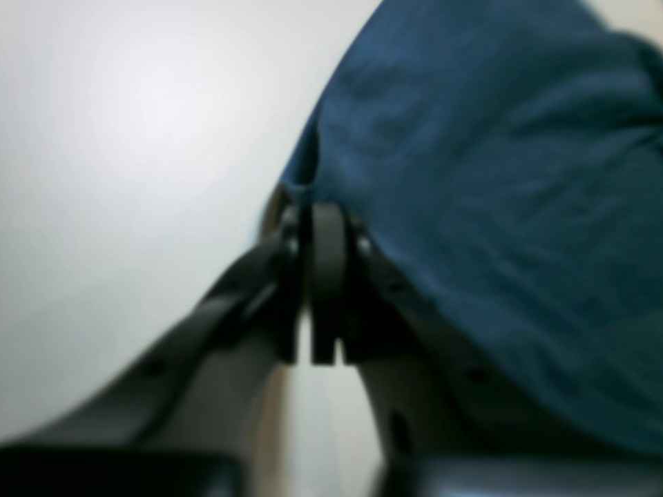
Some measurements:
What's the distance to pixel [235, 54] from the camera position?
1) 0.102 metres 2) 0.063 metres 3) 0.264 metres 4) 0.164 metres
4
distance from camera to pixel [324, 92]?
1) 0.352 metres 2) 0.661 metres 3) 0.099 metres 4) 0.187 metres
4
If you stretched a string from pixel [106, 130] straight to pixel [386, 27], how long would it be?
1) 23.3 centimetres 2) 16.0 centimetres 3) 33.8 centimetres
2
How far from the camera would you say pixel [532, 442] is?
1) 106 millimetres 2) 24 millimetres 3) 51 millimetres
3
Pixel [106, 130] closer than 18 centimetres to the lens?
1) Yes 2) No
1
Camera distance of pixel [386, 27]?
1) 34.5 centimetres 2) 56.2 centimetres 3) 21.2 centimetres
3
